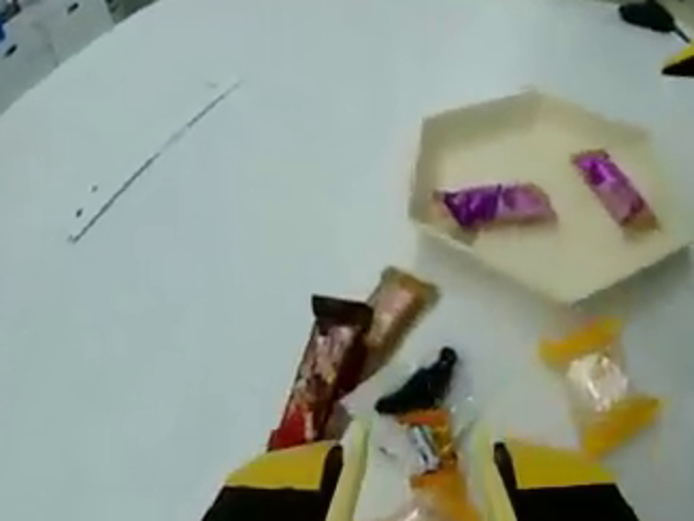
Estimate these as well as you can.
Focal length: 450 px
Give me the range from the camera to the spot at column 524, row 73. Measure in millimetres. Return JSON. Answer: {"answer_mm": 443}
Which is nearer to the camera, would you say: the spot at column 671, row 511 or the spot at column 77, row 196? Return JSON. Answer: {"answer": "spot at column 671, row 511"}
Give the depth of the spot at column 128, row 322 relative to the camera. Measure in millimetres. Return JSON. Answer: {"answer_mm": 307}
